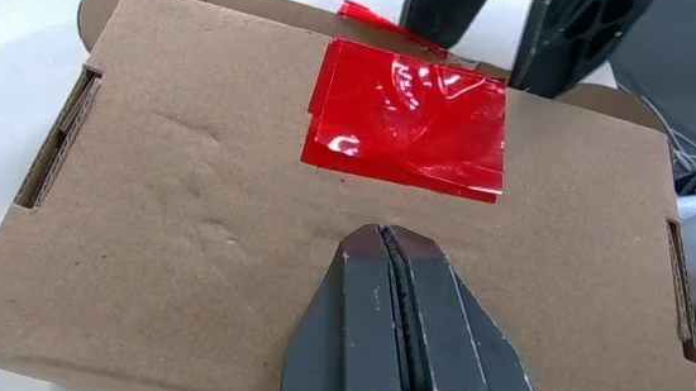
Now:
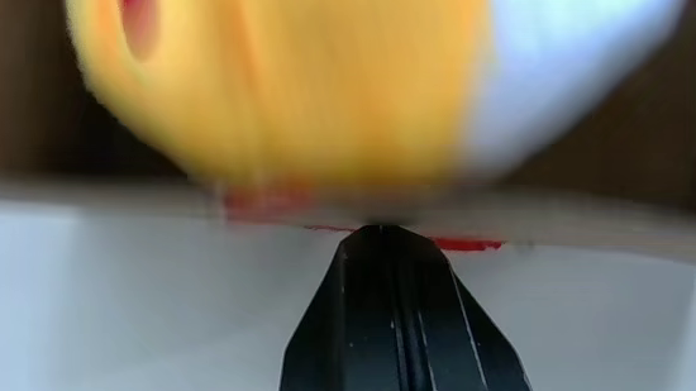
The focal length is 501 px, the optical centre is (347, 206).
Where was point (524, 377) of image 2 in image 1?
on the gripper
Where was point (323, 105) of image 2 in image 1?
out of view
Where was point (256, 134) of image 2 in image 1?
out of view
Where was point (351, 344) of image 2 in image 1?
on the gripper
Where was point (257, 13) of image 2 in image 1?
out of view
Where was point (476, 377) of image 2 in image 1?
on the gripper
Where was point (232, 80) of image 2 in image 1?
out of view
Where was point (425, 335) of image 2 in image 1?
on the gripper
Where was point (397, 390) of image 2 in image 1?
on the gripper
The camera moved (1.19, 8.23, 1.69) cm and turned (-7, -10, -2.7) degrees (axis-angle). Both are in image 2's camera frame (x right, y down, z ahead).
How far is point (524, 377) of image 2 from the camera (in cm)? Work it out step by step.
In image 1: it moves with the camera, so can't triangulate
Depth by eye ≈ 6.3 cm
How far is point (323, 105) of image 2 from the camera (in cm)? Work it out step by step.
In image 1: out of view, so can't triangulate
Depth by eye ≈ 6.3 cm
